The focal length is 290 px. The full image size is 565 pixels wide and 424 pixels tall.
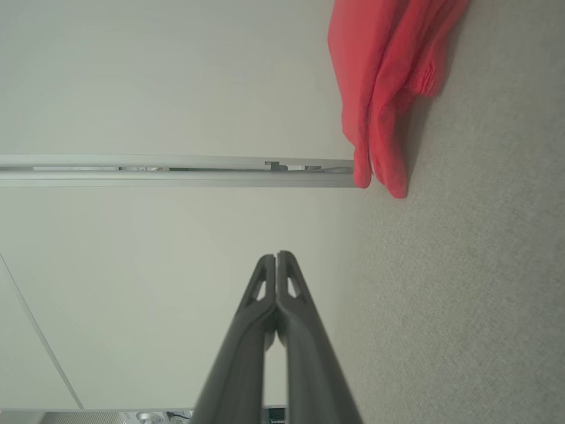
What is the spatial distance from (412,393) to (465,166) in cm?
19.1

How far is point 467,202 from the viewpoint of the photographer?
0.198 m

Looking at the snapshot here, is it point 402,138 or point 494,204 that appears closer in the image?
point 494,204

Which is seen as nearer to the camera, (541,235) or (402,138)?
(541,235)

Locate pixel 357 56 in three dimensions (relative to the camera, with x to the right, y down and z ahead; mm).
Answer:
(61, -127, 249)

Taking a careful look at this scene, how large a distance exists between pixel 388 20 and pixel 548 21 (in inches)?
3.71

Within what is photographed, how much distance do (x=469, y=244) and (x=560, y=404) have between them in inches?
3.75

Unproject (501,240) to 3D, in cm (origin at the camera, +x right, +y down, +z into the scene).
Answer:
(12.6, 1.7, 16.8)

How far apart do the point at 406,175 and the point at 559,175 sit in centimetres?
14.1

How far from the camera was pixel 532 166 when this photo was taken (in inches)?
6.10

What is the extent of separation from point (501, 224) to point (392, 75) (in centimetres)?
13.4

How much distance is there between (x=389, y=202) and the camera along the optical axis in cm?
31.4

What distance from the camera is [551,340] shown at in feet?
0.437

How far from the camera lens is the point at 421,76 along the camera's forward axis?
0.233 m

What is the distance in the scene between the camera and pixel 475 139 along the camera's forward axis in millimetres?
198

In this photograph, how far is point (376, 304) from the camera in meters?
0.332

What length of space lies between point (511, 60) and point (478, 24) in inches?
1.87

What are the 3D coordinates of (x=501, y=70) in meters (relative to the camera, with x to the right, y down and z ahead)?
(0.132, -0.085, 0.181)

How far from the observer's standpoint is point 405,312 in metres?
0.263

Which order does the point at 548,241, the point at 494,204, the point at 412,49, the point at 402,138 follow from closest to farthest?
1. the point at 548,241
2. the point at 494,204
3. the point at 412,49
4. the point at 402,138

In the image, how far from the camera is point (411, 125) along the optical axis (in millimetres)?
280

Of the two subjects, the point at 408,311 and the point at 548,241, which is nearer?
the point at 548,241

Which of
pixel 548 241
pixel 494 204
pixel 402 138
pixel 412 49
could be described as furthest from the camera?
pixel 402 138
